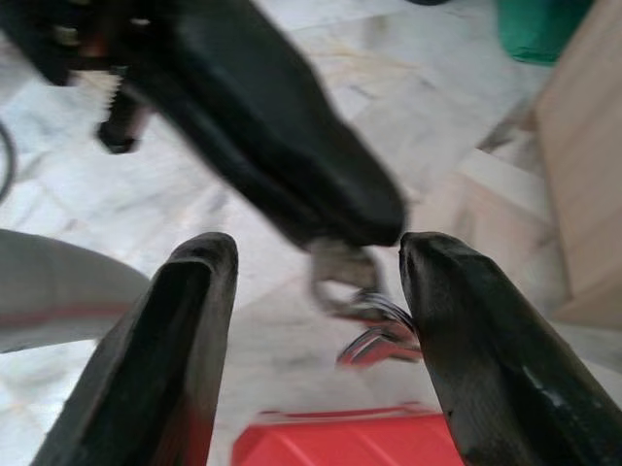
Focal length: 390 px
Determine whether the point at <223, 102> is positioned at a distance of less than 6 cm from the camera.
no
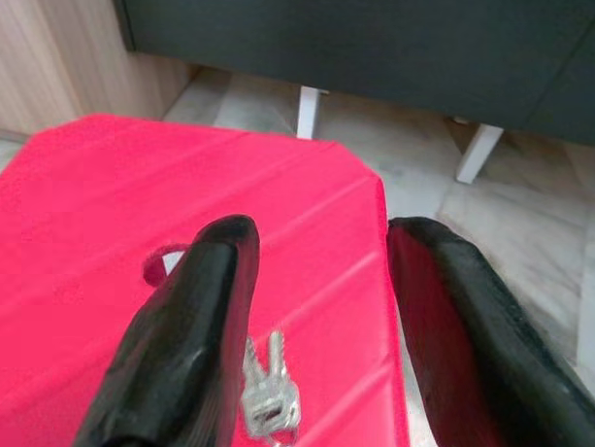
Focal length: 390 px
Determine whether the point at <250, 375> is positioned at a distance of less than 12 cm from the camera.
no
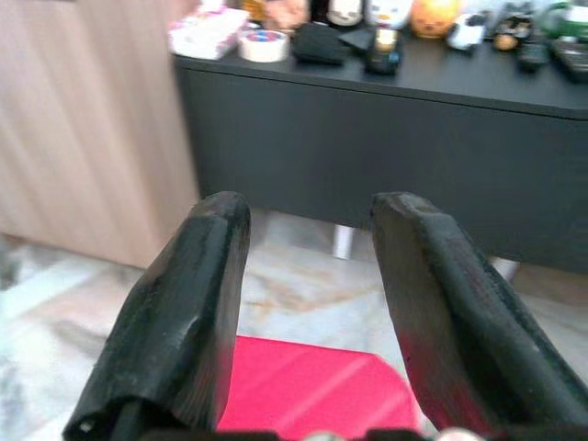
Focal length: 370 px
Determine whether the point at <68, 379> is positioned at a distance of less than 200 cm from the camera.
yes
